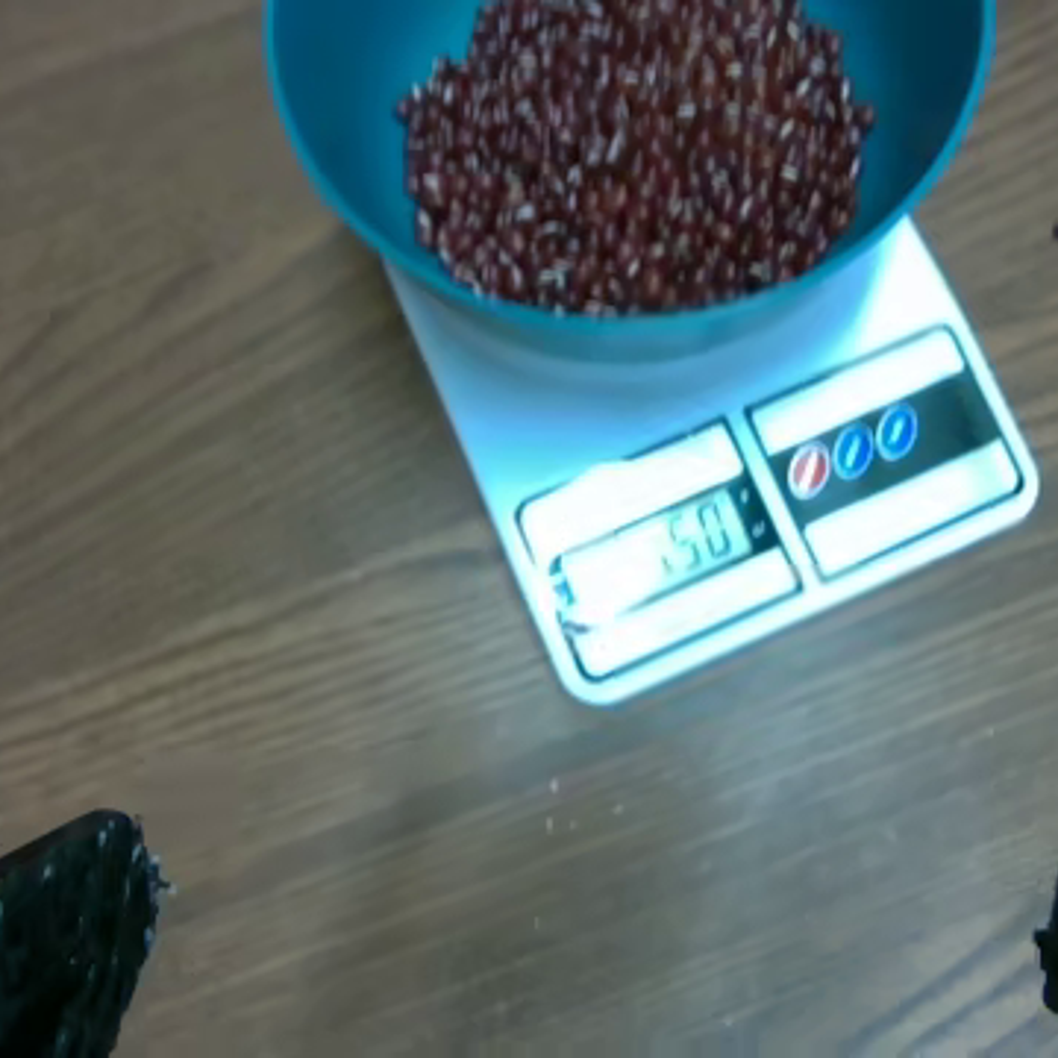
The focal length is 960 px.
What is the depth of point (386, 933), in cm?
27.1
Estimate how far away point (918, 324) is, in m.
0.28
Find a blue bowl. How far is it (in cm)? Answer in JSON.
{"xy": [630, 148], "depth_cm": 26.1}
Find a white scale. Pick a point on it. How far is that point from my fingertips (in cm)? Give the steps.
Where the fingertips would meet: pixel (609, 870), depth ≈ 9.5 cm
White scale: pixel (777, 512), depth ≈ 27.7 cm
Ahead = object depth − fingertip depth = 27.7 − 9.5 = 18.2 cm
Right of the fingertips ≈ 4.7 cm
Down from the fingertips ≈ -3.9 cm
Distance = √(ahead² + right² + down²) = √(18.2² + 4.7² + (-3.9)²) = 19.2 cm
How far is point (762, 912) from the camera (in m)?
0.27
